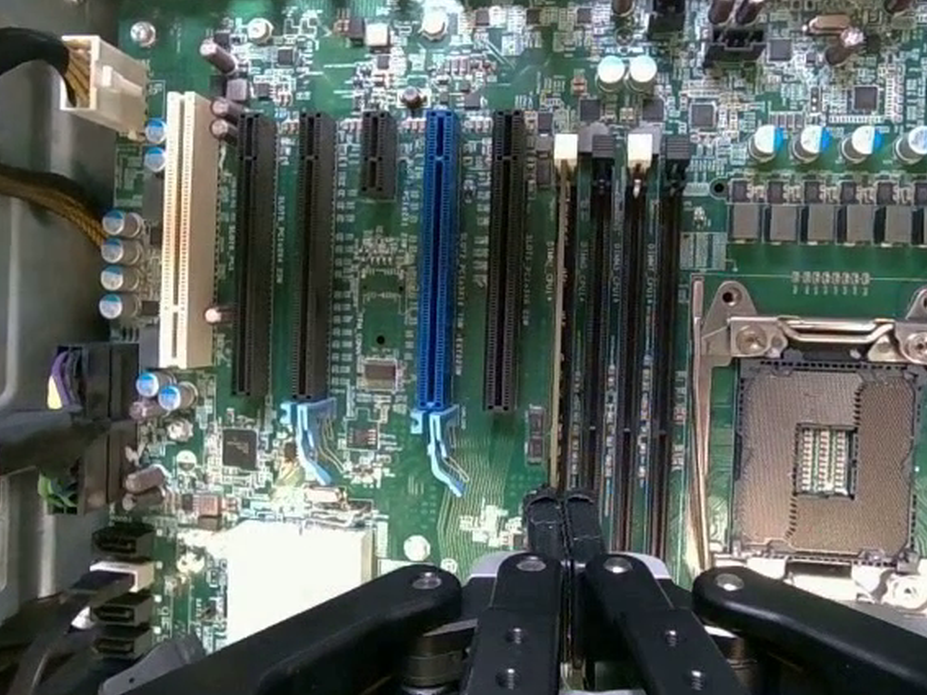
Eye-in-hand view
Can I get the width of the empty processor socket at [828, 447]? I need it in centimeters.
Just about 4.9 cm.
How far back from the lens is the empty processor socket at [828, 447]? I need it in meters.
Maybe 0.187 m.
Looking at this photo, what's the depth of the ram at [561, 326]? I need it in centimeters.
About 19.4 cm from the camera.
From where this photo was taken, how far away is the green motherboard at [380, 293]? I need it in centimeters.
Somewhere near 20.6 cm.
